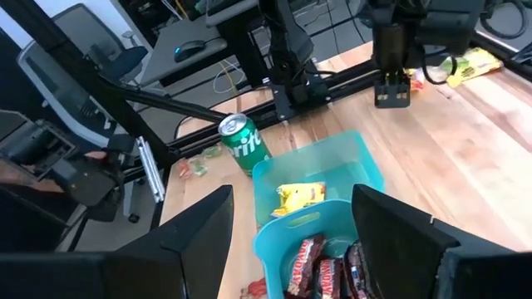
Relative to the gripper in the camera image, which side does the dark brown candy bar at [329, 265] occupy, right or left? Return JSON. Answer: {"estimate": "right"}
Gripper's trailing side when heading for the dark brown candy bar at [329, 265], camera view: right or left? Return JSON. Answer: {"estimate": "left"}
